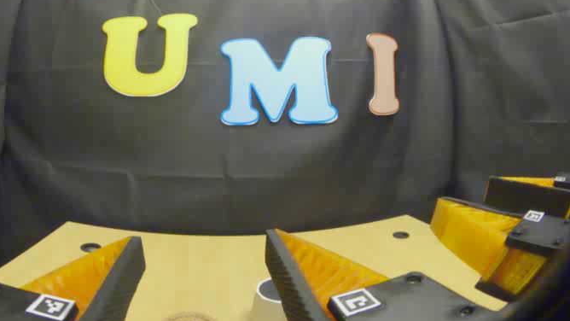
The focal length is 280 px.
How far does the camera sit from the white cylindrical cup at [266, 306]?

About 36.9 centimetres.

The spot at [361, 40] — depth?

About 98.5 centimetres.

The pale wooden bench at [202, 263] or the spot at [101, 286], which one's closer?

The spot at [101, 286].

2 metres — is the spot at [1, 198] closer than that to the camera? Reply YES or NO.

YES.

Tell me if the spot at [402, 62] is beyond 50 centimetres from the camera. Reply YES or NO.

YES.

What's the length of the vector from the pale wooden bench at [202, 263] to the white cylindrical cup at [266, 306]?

About 33.9 centimetres.

